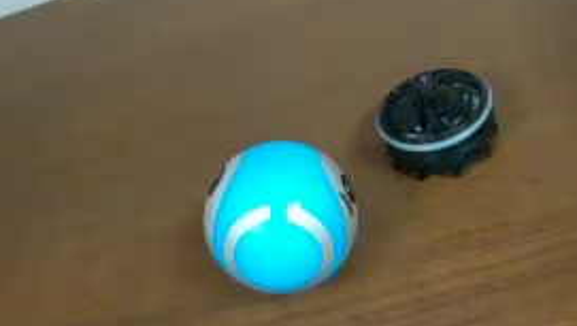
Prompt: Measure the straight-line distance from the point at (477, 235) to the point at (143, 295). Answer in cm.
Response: 15.2 centimetres

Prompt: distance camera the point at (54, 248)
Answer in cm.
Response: 37.2 centimetres

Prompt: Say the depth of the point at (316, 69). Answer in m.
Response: 0.401 metres

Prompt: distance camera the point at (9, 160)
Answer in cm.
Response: 45.6 centimetres

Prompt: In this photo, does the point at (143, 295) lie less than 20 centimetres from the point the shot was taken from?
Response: no

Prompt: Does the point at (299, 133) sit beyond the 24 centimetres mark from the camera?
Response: yes

